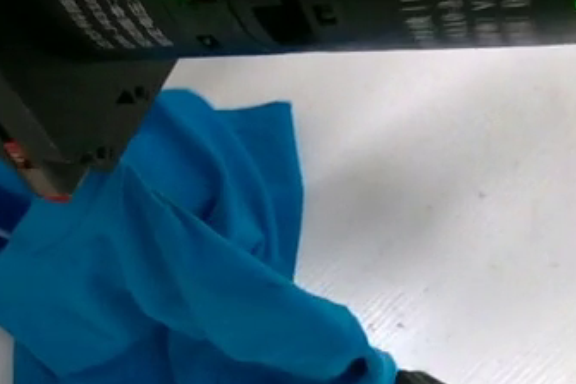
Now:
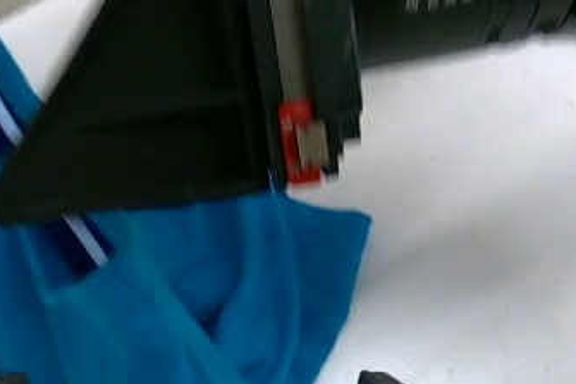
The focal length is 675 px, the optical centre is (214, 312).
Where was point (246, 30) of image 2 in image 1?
moved
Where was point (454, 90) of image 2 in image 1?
hidden
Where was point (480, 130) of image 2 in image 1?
[348, 75]
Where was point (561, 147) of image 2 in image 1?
[420, 83]
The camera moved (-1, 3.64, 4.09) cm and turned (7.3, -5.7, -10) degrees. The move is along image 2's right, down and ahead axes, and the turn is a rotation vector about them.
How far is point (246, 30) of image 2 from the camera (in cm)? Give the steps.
In image 1: it moved, so can't triangulate
Depth ≈ 15.5 cm
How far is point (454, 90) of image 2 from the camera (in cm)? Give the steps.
In image 1: hidden, so can't triangulate
Depth ≈ 46.4 cm
